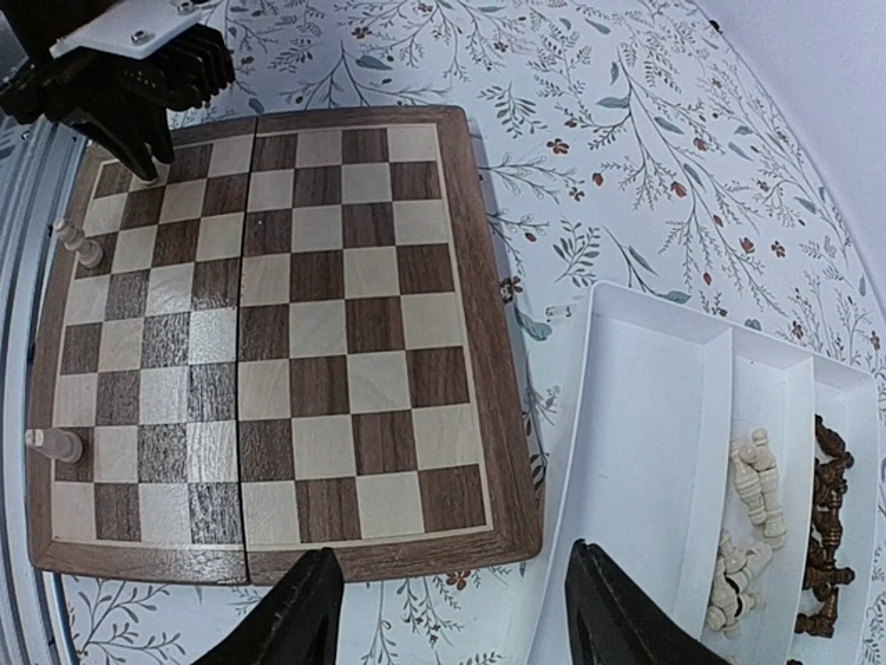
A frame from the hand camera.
tcp to the white two-compartment tray at 681,381 along the approach axis, how far
Report lengths in centimeters.
approximately 17.3 cm
In image terms, is the white two-compartment tray at 681,381 left of the end effector?
no
